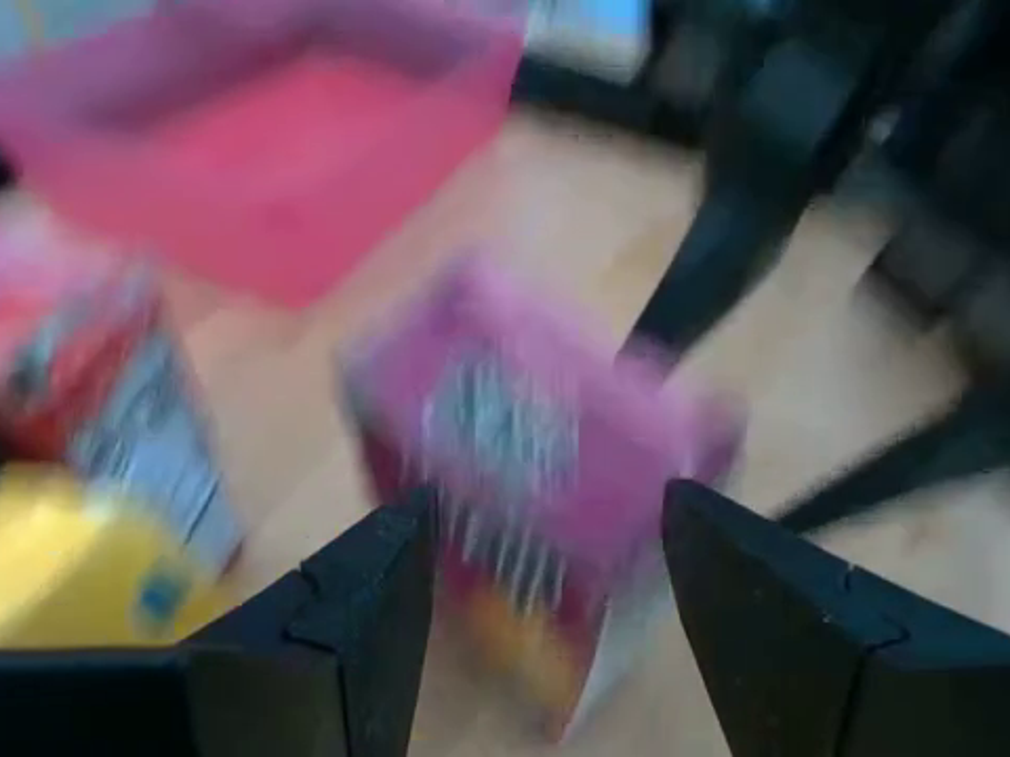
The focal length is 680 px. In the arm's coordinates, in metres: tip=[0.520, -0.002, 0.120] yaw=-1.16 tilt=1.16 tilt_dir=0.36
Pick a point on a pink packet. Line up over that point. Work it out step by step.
Pink packet: pixel (529, 455)
Going straight down, the gripper lands at: (534, 543)
Gap right in the picture ≈ -0.002 m
Gap up in the picture ≈ 0.015 m
Picture right, in the arm's axes = (cos(yaw), sin(yaw)) = (cos(-1.16), sin(-1.16)) = (0.399, -0.917)
Picture up, in the arm's axes = (-sin(yaw), cos(yaw)) = (0.917, 0.399)
Move = gap right * picture right + gap up * picture up = -0.002 * (0.399, -0.917) + 0.015 * (0.917, 0.399) = (0.013, 0.008) m
Goal = tip + move = (0.520, -0.002) + (0.013, 0.008) = (0.533, 0.006) m
Distance to move = sqrt(0.013^2 + 0.008^2) = 0.015 m
Already lined up (within 0.02 m)? 0.015 < 0.02, so yes
